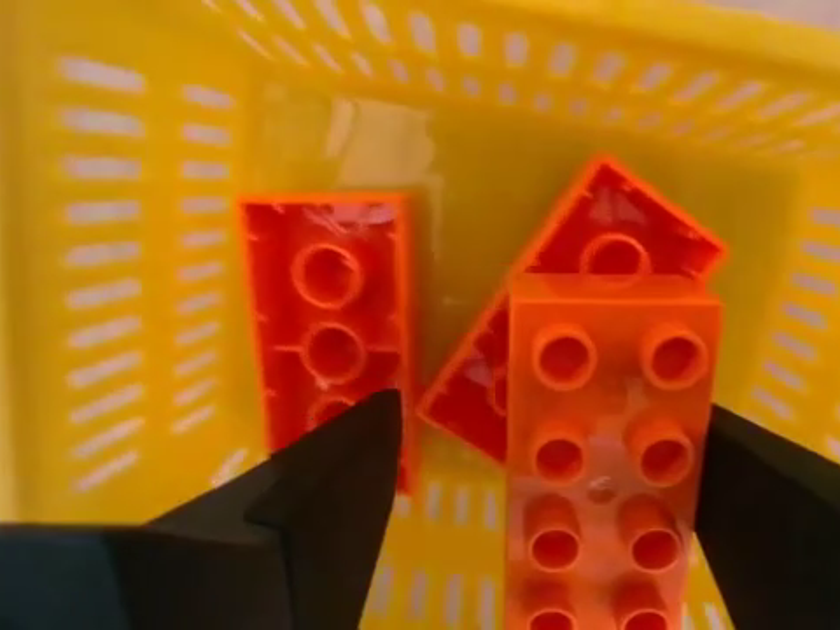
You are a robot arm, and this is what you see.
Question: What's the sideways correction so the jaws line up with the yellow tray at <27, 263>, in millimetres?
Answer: 77 to the left

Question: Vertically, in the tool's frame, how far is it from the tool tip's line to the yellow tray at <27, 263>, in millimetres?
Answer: 35 up

